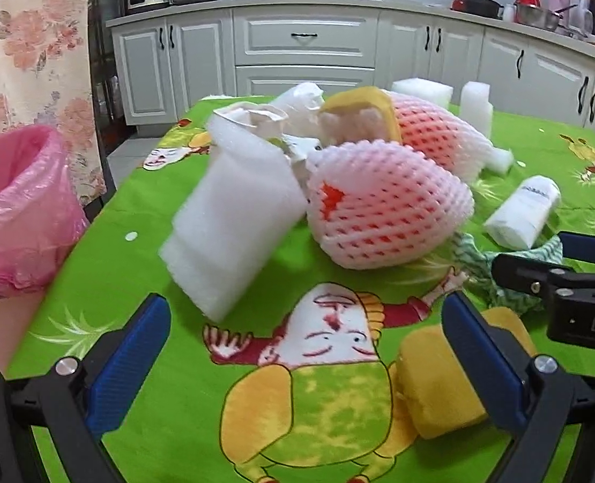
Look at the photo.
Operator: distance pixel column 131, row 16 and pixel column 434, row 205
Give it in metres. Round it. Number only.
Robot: 1.97
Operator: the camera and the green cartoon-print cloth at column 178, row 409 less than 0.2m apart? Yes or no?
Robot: yes
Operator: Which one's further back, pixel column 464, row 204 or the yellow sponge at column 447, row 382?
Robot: pixel column 464, row 204
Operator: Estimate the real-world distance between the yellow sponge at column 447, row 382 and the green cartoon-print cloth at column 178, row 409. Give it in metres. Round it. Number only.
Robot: 0.13
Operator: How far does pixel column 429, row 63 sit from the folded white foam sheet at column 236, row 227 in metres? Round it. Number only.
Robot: 1.72
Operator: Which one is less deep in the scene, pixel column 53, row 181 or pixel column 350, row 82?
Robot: pixel column 53, row 181
